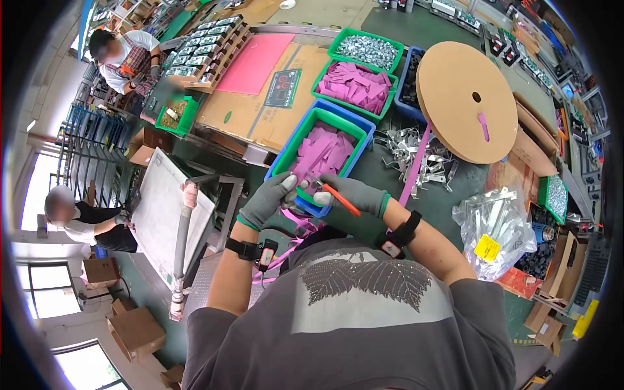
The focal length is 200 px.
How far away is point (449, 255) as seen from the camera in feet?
0.909

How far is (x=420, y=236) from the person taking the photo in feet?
1.025

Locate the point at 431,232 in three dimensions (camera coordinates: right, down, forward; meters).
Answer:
(0.211, 0.068, 0.304)

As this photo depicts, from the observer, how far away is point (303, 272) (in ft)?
0.794

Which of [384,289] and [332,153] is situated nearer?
[384,289]

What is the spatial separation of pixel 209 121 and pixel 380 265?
0.866 meters

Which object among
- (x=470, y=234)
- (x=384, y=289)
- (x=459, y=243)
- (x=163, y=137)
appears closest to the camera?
(x=384, y=289)

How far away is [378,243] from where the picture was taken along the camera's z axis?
0.377m

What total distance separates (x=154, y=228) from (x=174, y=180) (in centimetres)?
30.3

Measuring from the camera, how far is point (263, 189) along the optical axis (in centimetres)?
37.9

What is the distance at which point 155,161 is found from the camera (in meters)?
0.829

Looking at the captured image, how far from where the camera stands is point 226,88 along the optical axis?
75.8cm

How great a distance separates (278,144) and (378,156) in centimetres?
34.3

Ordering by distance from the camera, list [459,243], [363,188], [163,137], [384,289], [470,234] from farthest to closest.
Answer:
[163,137] > [459,243] > [470,234] > [363,188] > [384,289]

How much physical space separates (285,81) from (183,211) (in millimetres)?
614

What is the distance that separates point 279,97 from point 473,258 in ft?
2.841

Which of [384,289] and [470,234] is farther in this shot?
[470,234]

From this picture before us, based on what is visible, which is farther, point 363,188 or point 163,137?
point 163,137

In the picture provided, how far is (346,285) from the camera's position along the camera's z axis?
0.223 m

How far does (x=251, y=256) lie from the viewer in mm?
368

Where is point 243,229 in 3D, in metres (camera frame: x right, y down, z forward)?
(-0.132, 0.069, 0.367)

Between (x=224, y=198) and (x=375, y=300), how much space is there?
50.93 inches

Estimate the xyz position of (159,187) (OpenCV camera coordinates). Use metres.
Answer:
(-0.786, -0.032, 0.808)
